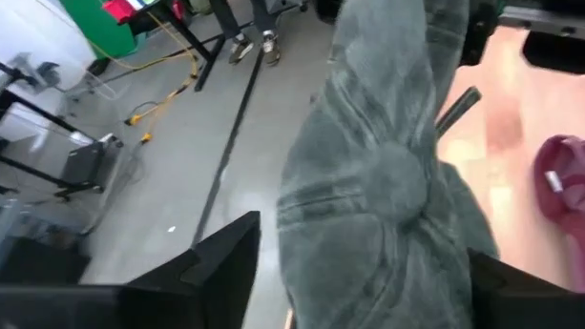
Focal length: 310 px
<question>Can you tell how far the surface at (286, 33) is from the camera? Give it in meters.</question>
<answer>2.64</answer>
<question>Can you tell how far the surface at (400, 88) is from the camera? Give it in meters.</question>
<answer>0.08</answer>
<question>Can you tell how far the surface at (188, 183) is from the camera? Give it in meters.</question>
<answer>2.25</answer>
